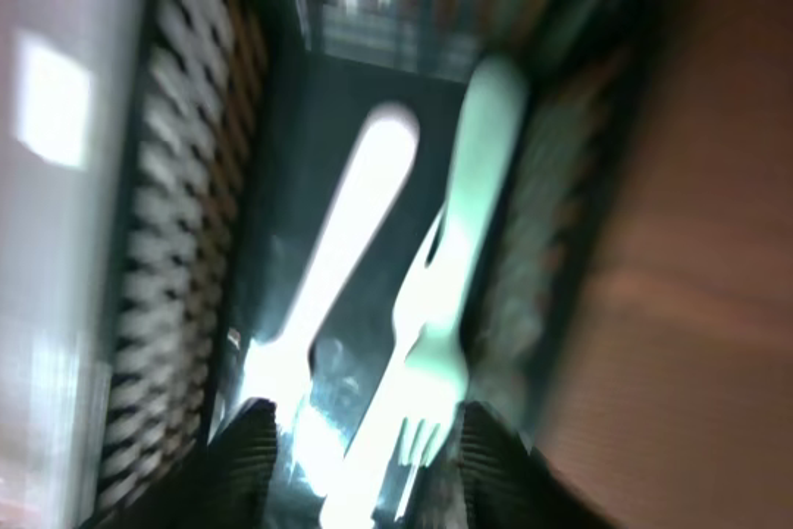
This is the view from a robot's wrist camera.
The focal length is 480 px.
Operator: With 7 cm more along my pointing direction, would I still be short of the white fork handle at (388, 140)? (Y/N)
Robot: Y
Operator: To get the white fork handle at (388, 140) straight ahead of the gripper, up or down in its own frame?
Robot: up
